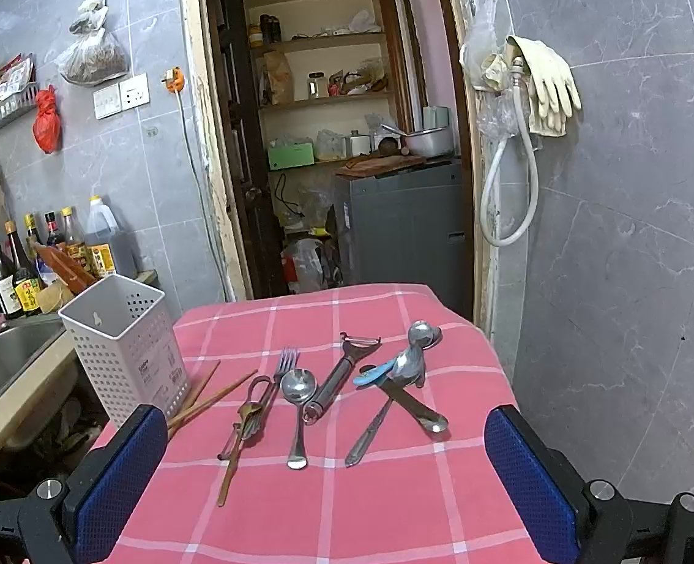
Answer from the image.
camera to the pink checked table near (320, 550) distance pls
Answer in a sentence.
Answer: I'd say 9 in.
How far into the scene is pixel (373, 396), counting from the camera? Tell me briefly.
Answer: 16 in or so.
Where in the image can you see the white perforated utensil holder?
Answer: (125, 348)
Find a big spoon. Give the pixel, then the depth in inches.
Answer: (298, 387), 17 in
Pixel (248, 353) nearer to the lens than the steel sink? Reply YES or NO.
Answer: YES
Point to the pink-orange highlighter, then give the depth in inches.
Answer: No pink-orange highlighter in view, so I can't say.
